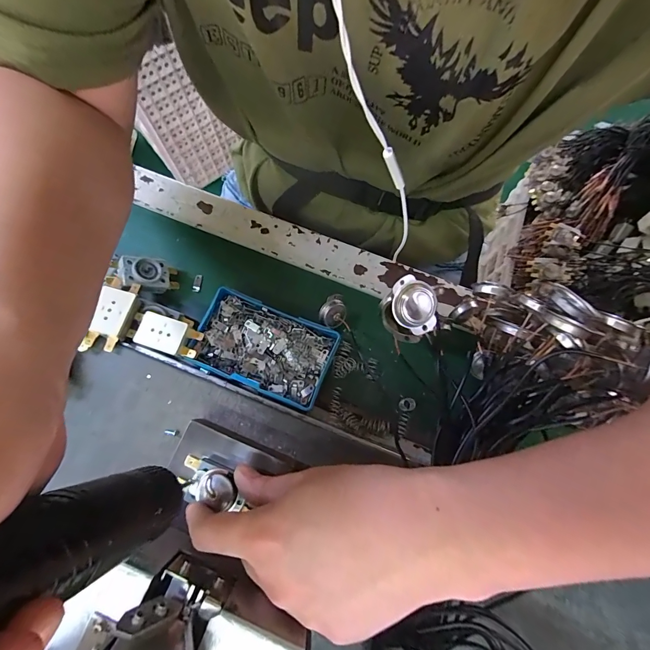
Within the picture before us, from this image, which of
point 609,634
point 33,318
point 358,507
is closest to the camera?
point 33,318

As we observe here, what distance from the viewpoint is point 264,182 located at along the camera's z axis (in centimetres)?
38.0

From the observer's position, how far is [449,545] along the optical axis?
149 mm

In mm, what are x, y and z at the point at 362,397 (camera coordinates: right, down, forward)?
(33, 63, 306)

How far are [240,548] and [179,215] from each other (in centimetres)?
29.7

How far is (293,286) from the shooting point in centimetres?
35.1

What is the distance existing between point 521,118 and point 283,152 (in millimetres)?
199

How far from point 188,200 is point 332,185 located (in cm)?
14.4

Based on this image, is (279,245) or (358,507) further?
(279,245)

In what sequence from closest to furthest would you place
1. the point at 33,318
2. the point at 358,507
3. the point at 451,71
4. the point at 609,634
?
the point at 33,318 < the point at 358,507 < the point at 451,71 < the point at 609,634

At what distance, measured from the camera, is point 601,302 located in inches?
22.47

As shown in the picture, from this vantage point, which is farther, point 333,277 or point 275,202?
point 275,202

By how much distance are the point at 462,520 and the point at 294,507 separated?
7.8 centimetres

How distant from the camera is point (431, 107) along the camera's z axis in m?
0.210

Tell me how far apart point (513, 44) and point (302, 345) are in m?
0.233

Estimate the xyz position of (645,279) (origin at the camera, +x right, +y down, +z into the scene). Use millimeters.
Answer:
(496, -70, 547)

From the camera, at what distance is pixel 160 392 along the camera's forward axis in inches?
11.02

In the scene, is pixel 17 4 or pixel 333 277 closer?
pixel 17 4

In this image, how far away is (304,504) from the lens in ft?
0.574

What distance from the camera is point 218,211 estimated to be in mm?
349

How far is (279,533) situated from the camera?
0.558 feet

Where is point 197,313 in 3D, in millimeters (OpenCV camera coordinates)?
(-119, -10, 329)

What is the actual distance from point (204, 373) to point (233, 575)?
145 mm
